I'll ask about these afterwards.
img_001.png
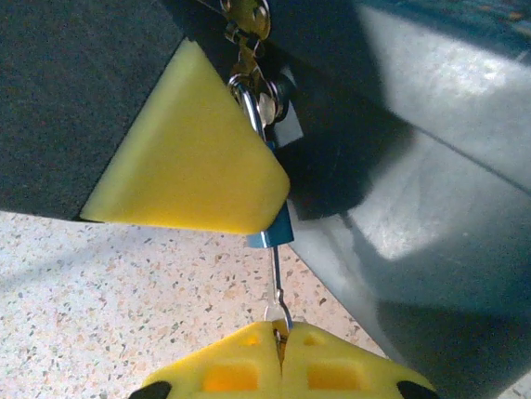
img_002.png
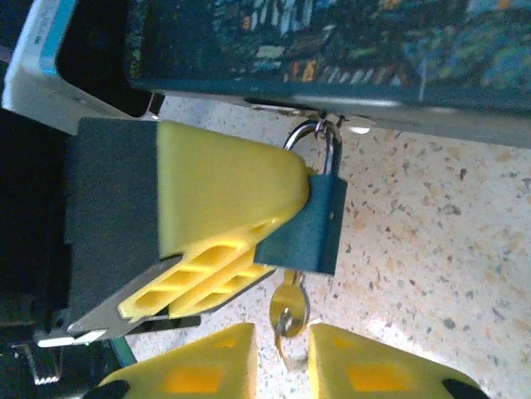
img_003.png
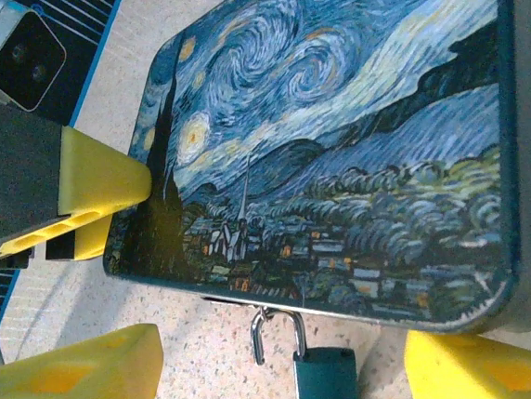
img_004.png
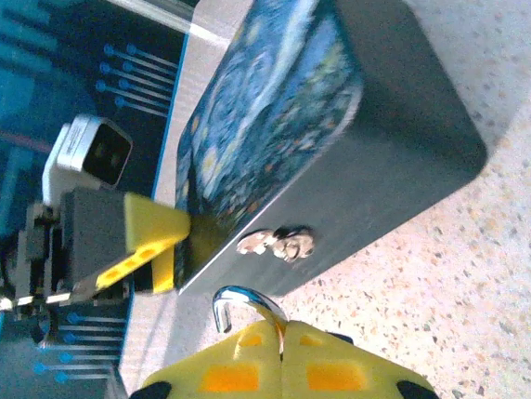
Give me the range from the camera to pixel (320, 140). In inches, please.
4.7 in

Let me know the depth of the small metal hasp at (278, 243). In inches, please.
6.6 in

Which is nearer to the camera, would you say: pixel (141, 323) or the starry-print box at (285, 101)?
the starry-print box at (285, 101)

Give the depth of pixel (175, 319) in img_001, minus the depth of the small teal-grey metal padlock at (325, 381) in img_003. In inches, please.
1.4 in

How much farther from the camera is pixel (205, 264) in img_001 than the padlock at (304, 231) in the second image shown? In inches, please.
3.7 in

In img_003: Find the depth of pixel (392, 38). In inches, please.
3.7 in

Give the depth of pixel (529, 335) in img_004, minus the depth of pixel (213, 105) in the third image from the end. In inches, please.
-4.5 in

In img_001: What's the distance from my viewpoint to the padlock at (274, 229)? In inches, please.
3.3 in

